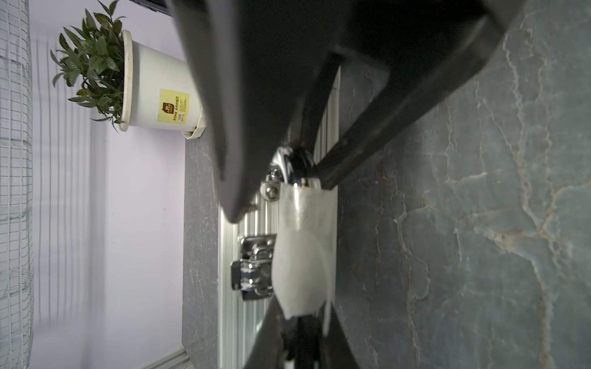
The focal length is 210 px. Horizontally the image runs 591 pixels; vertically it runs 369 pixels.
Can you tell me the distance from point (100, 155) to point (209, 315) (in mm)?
418

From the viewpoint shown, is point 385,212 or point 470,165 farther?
point 385,212

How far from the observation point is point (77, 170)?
46.7 centimetres

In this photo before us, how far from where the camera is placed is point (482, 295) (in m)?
0.140

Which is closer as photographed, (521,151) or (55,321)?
(521,151)

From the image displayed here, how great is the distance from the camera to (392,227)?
0.593 feet

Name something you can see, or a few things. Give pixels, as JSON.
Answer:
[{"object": "chrome latch", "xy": [255, 267]}, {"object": "chrome fitting", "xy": [292, 165]}]

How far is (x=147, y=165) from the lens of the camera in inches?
21.54

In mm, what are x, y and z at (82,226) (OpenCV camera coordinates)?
(-477, 88, 479)

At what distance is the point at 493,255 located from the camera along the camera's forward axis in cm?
13.6

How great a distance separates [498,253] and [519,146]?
0.204ft

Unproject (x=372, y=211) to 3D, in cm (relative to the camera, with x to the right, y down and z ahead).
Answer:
(6.9, 2.3, 19.4)

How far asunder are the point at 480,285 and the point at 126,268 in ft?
2.243

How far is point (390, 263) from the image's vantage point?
0.182 meters

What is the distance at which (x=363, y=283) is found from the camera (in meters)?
0.200

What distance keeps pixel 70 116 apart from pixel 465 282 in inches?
27.59

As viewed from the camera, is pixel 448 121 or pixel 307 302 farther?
pixel 448 121

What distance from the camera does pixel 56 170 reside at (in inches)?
17.56
